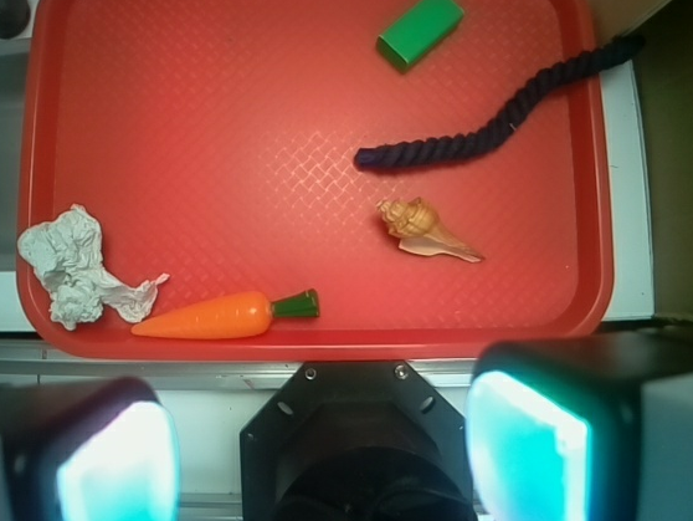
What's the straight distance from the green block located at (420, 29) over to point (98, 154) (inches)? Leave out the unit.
9.6
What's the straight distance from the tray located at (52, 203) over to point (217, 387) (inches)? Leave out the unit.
6.9
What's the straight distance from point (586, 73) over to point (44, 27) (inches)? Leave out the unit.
15.4
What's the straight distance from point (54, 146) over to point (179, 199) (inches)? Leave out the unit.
4.0
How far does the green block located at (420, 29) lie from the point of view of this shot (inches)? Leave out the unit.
11.2
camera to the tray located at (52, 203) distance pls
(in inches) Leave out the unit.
10.6
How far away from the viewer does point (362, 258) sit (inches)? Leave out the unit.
11.3
